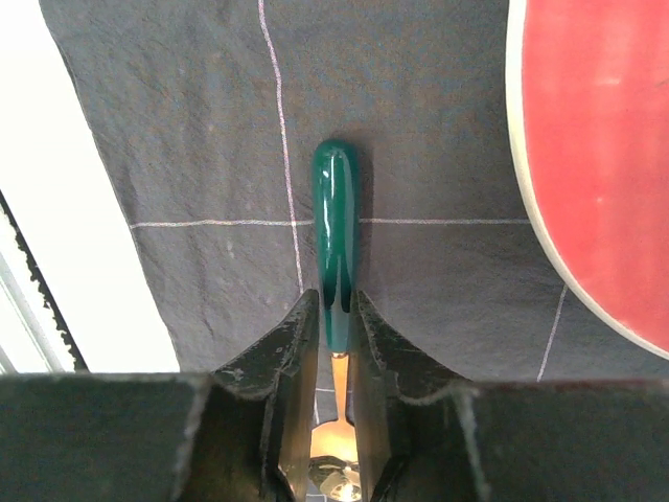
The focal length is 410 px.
If they were matching objects, which would take up more pixels in this wrist-camera shot, the green handle at <336, 159> or the spoon at <332, 464>?
A) the spoon
B) the green handle
B

Someone ordered these by distance from the lens, farthest first: the green handle at <336, 159>, then the spoon at <332, 464>. Is that wrong or correct?
A) wrong
B) correct
A

